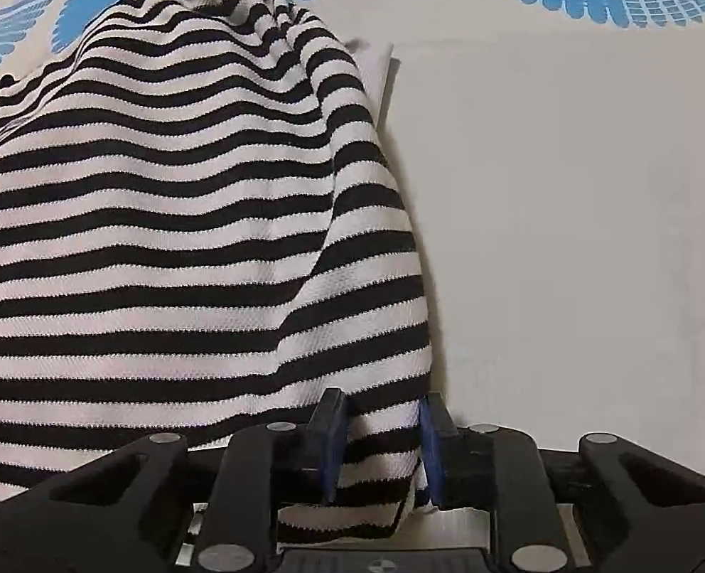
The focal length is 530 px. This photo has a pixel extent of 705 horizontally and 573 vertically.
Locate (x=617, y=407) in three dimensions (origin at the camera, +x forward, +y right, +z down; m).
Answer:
(0.180, 0.100, 0.046)

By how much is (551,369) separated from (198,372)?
0.129 metres

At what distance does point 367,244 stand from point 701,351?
5.63 inches

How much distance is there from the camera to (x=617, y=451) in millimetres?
83

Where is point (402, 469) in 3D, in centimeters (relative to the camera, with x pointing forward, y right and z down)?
(14.9, 1.4, 5.4)

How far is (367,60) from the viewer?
0.270 metres

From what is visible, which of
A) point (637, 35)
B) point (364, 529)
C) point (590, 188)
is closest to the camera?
point (364, 529)

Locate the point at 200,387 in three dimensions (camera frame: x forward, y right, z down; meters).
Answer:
(0.169, -0.051, 0.033)

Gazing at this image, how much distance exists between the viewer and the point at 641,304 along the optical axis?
0.638 ft

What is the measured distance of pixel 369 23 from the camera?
11.23 inches

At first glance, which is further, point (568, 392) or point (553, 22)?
point (553, 22)

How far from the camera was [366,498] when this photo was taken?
14.7 centimetres

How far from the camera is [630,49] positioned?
251 millimetres

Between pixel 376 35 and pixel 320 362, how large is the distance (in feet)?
0.670

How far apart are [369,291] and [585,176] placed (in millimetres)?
126

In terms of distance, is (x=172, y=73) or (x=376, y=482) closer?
(x=376, y=482)

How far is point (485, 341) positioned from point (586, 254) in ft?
0.192

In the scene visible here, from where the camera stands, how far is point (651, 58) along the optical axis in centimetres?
24.6

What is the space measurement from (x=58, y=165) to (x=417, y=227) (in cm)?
15.8

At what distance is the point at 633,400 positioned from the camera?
0.180 m

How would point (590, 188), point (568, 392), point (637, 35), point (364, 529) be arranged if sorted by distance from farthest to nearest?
point (637, 35) > point (590, 188) > point (568, 392) > point (364, 529)

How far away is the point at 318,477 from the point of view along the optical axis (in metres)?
0.091
